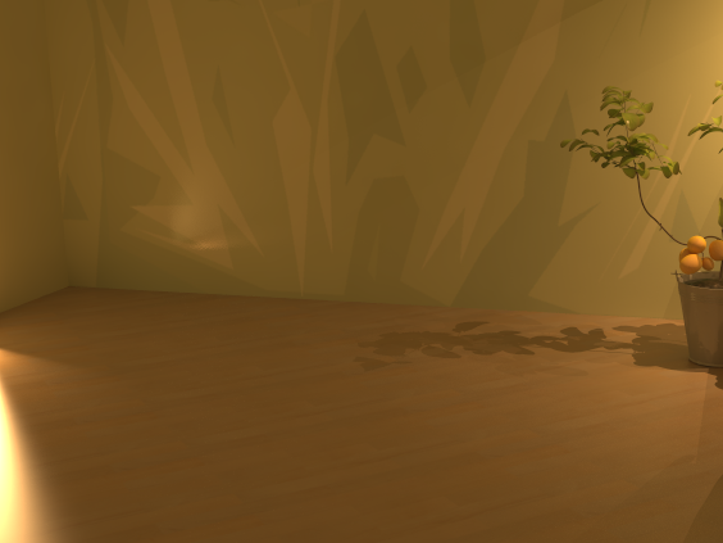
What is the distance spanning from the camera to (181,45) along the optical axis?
435cm

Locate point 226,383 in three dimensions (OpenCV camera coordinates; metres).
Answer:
(-0.40, 0.33, 3.39)

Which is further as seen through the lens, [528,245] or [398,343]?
[528,245]

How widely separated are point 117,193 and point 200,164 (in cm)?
39

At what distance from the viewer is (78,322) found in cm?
414

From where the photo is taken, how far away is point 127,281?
4.64m

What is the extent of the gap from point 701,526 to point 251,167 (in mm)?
2501

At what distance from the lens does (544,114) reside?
3.95m

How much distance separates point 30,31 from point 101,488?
7.74ft

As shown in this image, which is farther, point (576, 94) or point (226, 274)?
point (226, 274)

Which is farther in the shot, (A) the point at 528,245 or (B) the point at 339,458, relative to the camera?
(A) the point at 528,245

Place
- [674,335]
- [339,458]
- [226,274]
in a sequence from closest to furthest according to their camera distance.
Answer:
[339,458]
[674,335]
[226,274]

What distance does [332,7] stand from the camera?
4120 mm

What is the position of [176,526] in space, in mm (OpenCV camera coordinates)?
(-390, 539, 2426)

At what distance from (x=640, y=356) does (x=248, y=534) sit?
163 cm

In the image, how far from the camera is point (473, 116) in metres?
4.03

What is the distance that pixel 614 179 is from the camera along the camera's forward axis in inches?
154

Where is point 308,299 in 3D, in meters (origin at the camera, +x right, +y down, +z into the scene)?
(-0.20, 0.11, 4.39)

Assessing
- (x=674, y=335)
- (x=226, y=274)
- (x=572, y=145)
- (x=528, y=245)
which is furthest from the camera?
(x=226, y=274)

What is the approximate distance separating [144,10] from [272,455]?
2200 millimetres

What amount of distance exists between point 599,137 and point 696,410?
1.22m

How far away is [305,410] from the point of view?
10.3 feet

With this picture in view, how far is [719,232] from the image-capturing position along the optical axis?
12.6 ft
